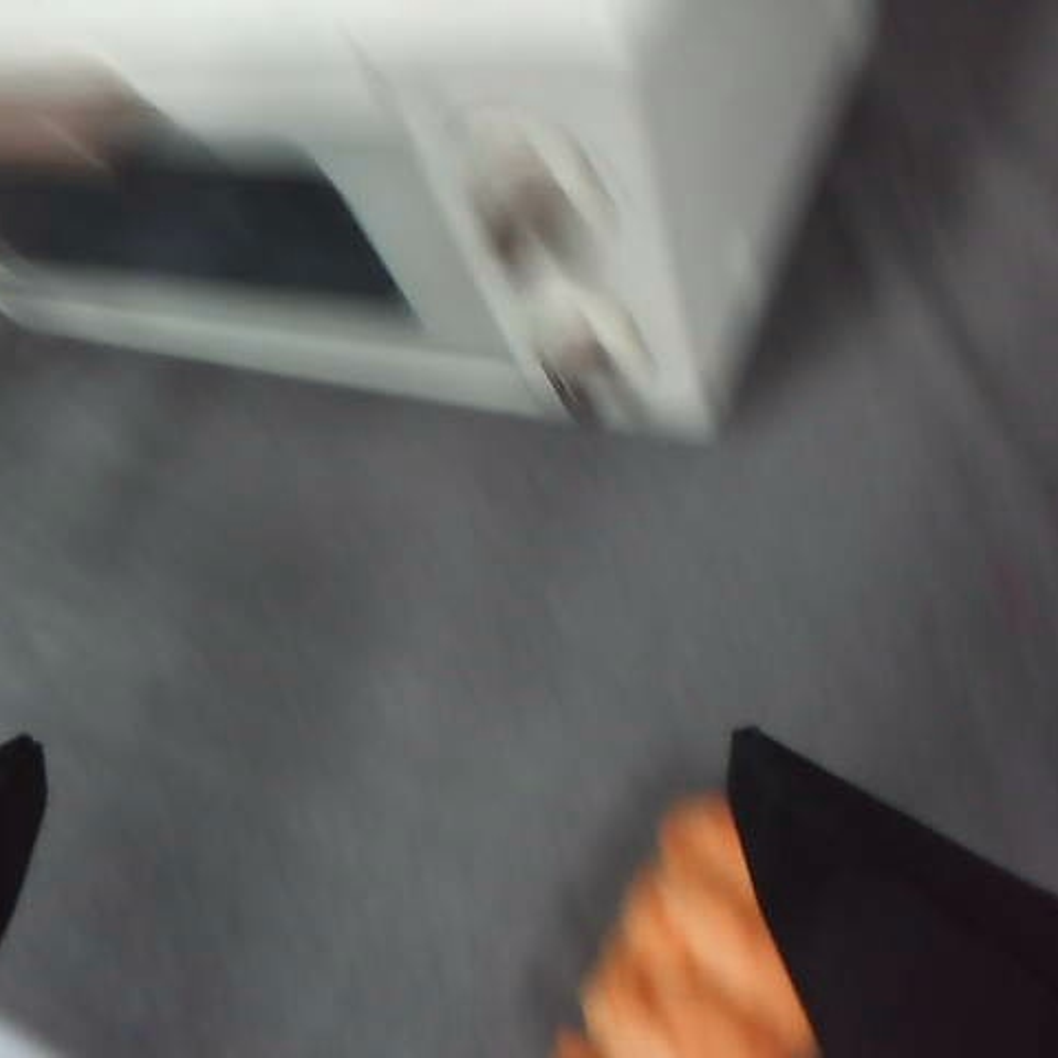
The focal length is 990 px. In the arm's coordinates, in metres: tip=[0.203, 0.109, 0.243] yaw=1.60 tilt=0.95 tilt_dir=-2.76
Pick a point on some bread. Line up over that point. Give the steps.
Bread: at (686, 953)
Where the gripper would land: (669, 933)
Gap right in the image ≈ 0.004 m
Gap up in the image ≈ -0.005 m
Image right, in the arm's axes = (cos(yaw), sin(yaw)) = (cos(1.60), sin(1.60)) = (-0.029, 1.000)
Image up, in the arm's axes = (-sin(yaw), cos(yaw)) = (-1.000, -0.029)
Move = gap right × image right + gap up × image up = 0.004 × (-0.029, 1.000) + (-0.005) × (-1.000, -0.029) = (0.005, 0.004) m
Goal = tip + move = (0.203, 0.109) + (0.005, 0.004) = (0.208, 0.113) m
Distance to move = √(0.005² + 0.004²) = 0.006 m
Already lined up (within 0.02 m)? 0.006 < 0.02, so yes
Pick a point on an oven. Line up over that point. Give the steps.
Oven: at (325, 199)
Where the gripper would land: (669, 933)
Gap right in the image ≈ -0.057 m
Gap up in the image ≈ 0.195 m
Image right, in the arm's axes = (cos(yaw), sin(yaw)) = (cos(1.60), sin(1.60)) = (-0.029, 1.000)
Image up, in the arm's axes = (-sin(yaw), cos(yaw)) = (-1.000, -0.029)
Move = gap right × image right + gap up × image up = -0.057 × (-0.029, 1.000) + 0.195 × (-1.000, -0.029) = (-0.193, -0.063) m
Goal = tip + move = (0.203, 0.109) + (-0.193, -0.063) = (0.010, 0.046) m
Distance to move = √((-0.193)² + (-0.063)²) = 0.203 m
Already lined up (within 0.02 m)? 0.203 ≥ 0.02, so no
